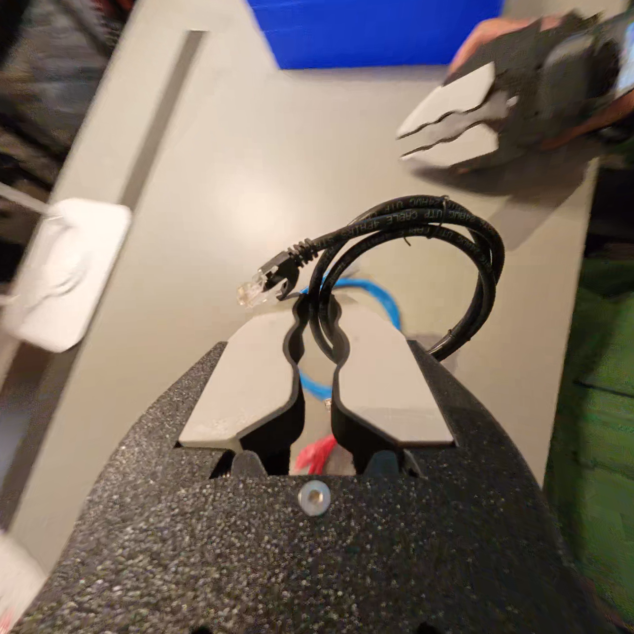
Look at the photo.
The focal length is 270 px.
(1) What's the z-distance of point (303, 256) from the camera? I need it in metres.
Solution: Approximately 0.114 m.
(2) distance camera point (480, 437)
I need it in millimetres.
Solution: The camera is 64 mm from point (480, 437).
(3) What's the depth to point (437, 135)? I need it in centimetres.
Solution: Point (437, 135) sits about 31.8 cm away.
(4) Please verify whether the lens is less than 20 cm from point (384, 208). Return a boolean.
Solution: true
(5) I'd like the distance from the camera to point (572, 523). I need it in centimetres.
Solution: Approximately 26.6 cm.
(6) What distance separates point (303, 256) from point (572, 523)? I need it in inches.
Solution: They're about 15.0 in apart.
